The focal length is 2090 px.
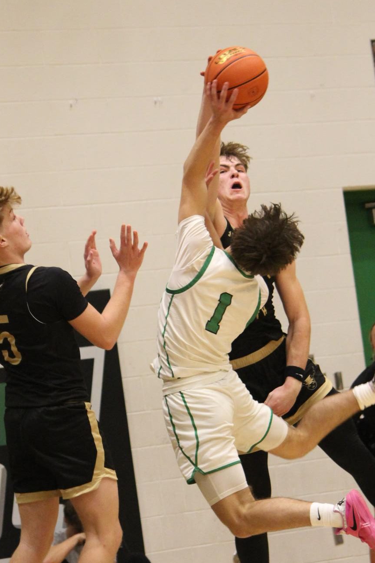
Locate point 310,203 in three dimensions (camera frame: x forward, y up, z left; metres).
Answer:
(14.69, 0.55, -0.86)

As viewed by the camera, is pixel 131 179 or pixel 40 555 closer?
pixel 40 555

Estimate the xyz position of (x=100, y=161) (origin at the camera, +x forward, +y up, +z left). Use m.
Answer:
(13.85, 0.80, 0.58)

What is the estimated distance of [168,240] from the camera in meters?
13.9

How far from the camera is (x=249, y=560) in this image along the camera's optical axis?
28.9ft

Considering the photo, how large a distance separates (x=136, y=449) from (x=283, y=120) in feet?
8.91

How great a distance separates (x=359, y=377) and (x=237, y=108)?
4.44 metres

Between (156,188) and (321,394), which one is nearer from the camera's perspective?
(321,394)

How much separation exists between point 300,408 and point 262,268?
1.53 m

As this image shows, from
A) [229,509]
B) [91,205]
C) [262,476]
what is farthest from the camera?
[91,205]

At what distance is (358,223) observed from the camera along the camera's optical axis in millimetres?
15372

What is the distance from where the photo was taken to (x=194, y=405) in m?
8.25

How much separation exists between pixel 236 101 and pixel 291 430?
139 cm

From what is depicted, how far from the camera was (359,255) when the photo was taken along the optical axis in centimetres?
1534

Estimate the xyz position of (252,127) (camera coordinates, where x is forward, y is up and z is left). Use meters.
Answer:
(14.57, 1.07, -0.46)

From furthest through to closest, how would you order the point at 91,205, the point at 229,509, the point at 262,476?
the point at 91,205 > the point at 262,476 > the point at 229,509

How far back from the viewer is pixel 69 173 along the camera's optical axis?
44.9 ft

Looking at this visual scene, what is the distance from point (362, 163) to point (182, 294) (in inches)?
268

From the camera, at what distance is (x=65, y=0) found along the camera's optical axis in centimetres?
1392

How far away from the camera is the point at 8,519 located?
501 inches

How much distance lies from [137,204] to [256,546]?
541 cm

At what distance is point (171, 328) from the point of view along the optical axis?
27.8ft

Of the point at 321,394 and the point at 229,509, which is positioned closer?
the point at 229,509
